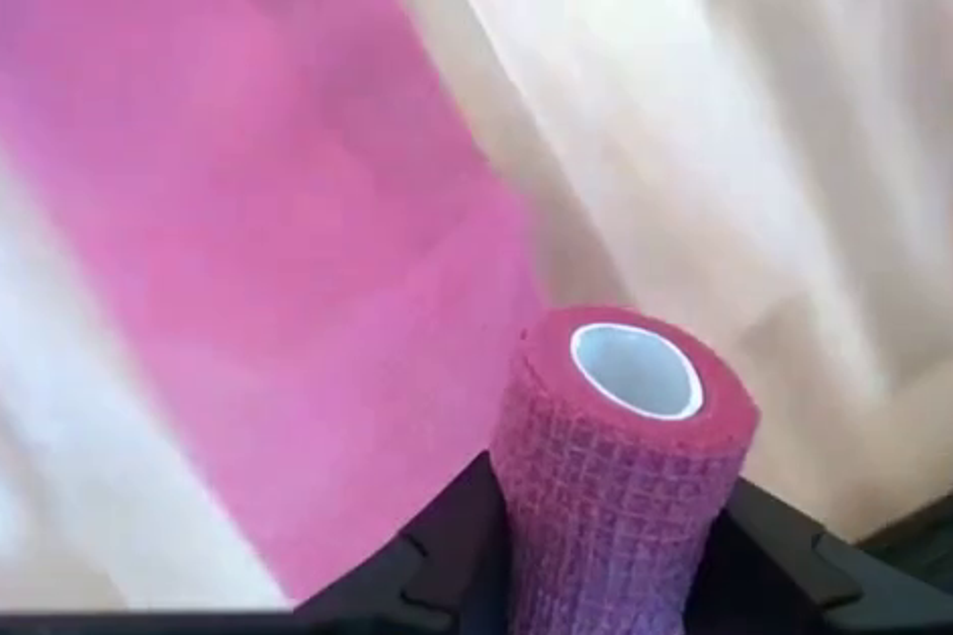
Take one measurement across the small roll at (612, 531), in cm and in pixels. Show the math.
Actual size ≈ 2.4 cm
Opposite edges: (507, 504), (701, 554)
Size in pixels = √((701 - 507)² + (554 - 504)²) = 200 px
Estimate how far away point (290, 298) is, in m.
0.180
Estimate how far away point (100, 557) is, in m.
0.197
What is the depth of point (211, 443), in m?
0.190
